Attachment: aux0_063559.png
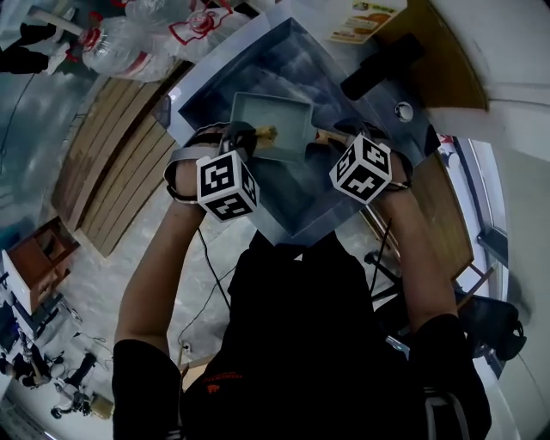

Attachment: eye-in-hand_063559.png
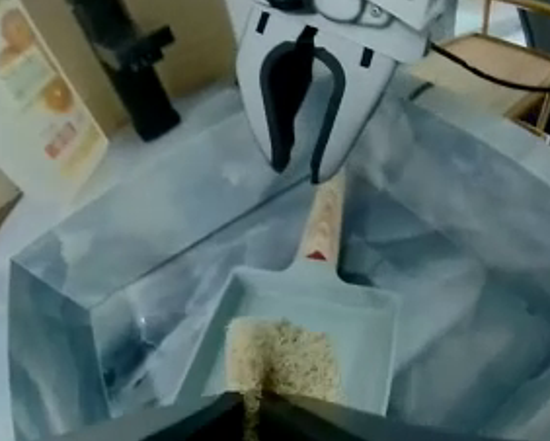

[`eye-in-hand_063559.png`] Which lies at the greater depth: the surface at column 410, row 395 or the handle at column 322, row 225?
The handle at column 322, row 225.
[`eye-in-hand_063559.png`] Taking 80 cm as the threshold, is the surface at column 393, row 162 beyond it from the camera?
No.
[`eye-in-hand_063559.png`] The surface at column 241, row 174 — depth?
34.0 cm.
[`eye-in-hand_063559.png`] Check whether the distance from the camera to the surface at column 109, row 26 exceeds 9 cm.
Yes.
